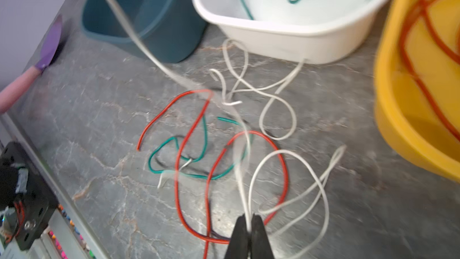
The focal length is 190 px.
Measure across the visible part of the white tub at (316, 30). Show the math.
True size ≈ 13.9 cm
Edges: (195, 8), (379, 8)
Size in the image = 379 - 195 = 184 px
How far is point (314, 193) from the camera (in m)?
0.157
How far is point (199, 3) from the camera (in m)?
0.169
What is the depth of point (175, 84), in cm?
24.7
